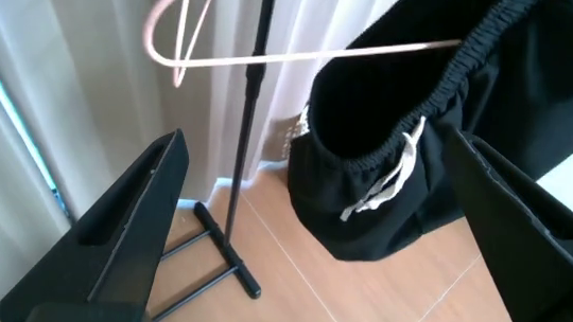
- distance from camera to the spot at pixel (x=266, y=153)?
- about 1.41 meters
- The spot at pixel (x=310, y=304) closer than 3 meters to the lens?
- yes
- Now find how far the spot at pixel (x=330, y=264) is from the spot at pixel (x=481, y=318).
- about 0.59 meters
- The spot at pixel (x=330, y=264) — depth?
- about 1.29 meters
